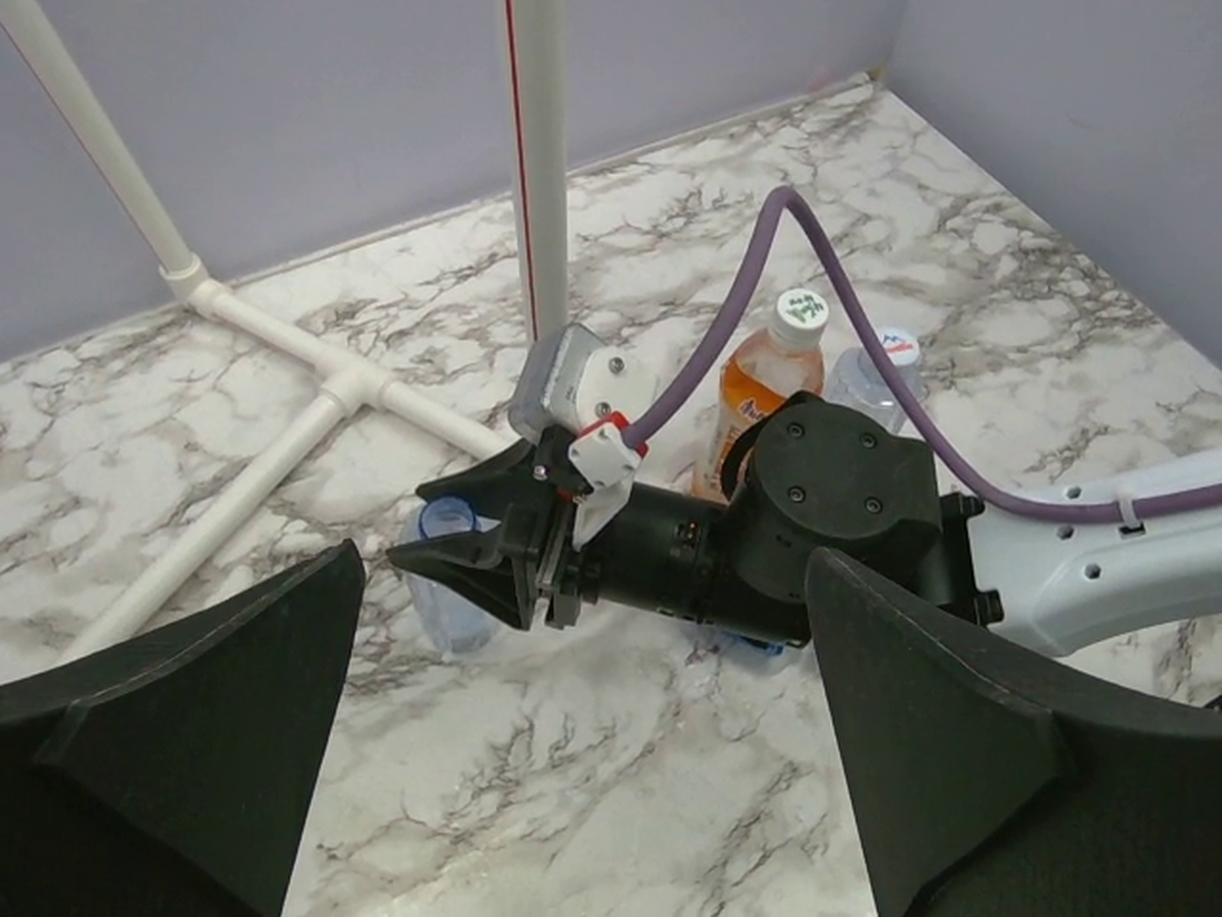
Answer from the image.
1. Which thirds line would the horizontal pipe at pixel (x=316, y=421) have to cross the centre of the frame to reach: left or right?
Right.
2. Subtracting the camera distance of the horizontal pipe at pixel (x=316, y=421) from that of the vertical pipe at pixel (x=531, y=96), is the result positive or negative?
Negative.
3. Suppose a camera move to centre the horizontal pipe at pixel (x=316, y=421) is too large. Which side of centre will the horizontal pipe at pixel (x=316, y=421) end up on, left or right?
Right.
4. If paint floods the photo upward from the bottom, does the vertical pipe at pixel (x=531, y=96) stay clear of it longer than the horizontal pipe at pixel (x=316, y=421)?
Yes.
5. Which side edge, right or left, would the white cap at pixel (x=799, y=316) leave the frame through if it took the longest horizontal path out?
Left.
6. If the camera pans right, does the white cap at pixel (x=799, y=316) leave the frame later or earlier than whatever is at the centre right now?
Later.
